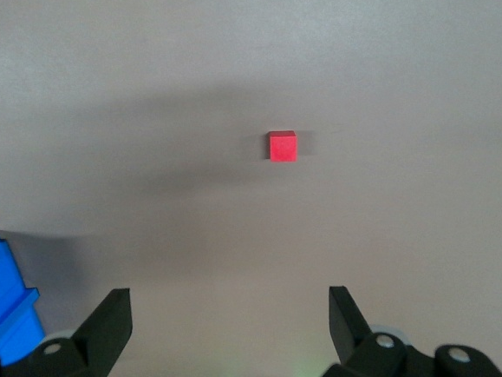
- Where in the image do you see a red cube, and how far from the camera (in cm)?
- x=283, y=145, 45 cm
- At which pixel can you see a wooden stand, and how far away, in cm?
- I don't see any wooden stand in this image.
